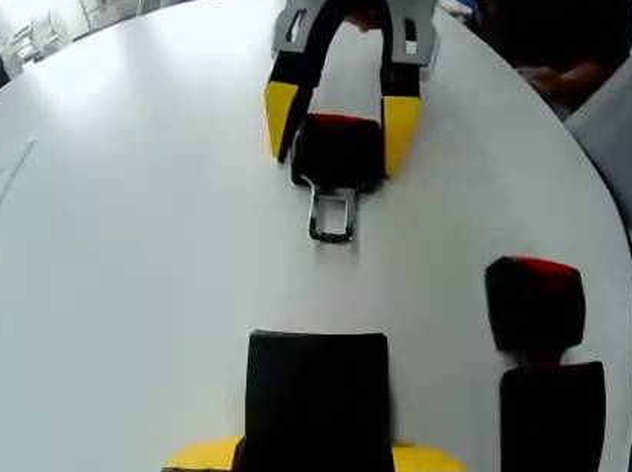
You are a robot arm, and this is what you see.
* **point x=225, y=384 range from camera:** 5.0 inches
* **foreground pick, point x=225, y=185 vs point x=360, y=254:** point x=360, y=254
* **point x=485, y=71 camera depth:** 11.9 inches
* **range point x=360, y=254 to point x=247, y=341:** 2.8 inches
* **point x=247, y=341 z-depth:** 5.5 inches
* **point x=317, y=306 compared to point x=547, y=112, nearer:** point x=317, y=306
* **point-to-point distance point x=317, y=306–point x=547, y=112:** 12.8 inches
